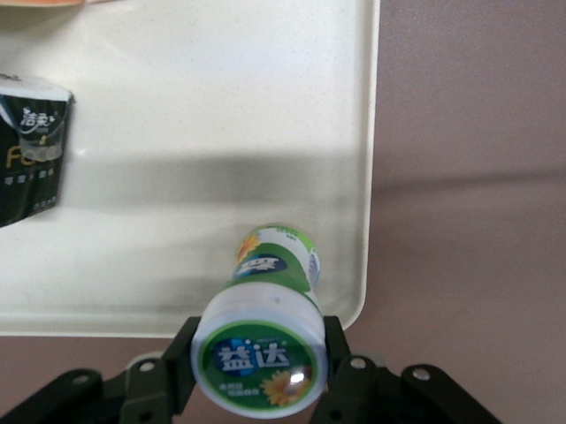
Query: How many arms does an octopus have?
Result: Eight arms
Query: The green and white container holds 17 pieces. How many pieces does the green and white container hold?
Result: 17 pieces
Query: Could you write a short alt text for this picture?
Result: A black gripper is positioned around a white and green container at the edge of a white tray, with a black package off to the left.
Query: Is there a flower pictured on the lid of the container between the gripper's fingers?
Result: Yes, a yellow-orange flower is pictured on the lid.
Query: What depth would a depth sensor at the camera report for the green gum @ (265, 341)?
Result: Approximately 12.5 cm
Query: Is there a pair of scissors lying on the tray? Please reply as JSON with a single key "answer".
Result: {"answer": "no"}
